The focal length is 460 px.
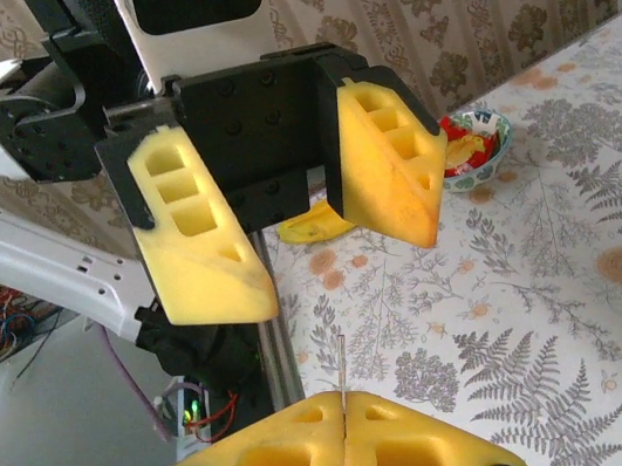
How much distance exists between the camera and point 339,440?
6.9 centimetres

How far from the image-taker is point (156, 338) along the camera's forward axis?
1.408 ft

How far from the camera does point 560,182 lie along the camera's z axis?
0.489m

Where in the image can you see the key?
(342,364)

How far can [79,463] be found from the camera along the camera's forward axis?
1.815 feet

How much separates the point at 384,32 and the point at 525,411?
0.546 m

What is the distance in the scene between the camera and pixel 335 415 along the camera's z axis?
3.08 inches

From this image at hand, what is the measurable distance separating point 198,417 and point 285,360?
0.113 m

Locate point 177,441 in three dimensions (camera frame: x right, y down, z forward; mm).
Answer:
(-145, 228, 501)

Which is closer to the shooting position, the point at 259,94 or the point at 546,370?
the point at 259,94

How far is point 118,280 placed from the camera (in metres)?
0.427

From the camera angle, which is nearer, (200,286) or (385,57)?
(200,286)

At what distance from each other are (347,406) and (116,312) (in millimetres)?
386

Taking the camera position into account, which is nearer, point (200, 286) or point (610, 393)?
point (200, 286)

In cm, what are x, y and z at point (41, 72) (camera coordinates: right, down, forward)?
(-15.7, -9.4, 27.6)

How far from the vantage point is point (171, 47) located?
0.160 meters

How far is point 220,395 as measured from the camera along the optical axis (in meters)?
0.499

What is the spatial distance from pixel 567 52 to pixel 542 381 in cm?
51.3
